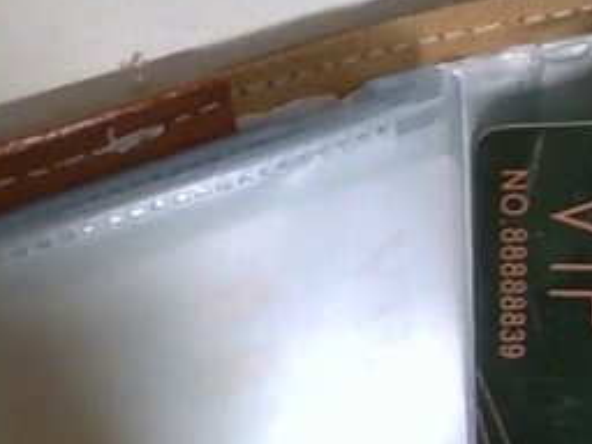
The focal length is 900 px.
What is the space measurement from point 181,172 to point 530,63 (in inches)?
1.66

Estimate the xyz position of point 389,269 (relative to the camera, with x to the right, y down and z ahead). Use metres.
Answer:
(0.010, 0.005, 0.100)

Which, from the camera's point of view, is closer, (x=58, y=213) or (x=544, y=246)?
(x=58, y=213)

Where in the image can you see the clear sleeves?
(146, 334)

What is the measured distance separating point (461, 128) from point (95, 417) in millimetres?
49

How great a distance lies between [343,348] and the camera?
3.94 inches

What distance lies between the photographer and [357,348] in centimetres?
10.1

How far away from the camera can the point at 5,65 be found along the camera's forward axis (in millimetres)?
79

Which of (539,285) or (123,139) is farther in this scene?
(539,285)

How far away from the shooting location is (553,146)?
9.9 centimetres

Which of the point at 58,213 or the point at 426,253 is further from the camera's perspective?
the point at 426,253

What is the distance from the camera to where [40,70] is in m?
0.081

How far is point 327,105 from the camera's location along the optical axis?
0.095m

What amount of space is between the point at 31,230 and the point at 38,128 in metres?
0.010

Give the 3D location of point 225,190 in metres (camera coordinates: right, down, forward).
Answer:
(-0.007, -0.003, 0.086)

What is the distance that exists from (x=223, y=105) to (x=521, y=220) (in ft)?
0.117

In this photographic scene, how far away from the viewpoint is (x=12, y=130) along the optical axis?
8.1 cm

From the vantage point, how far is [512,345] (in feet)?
0.358
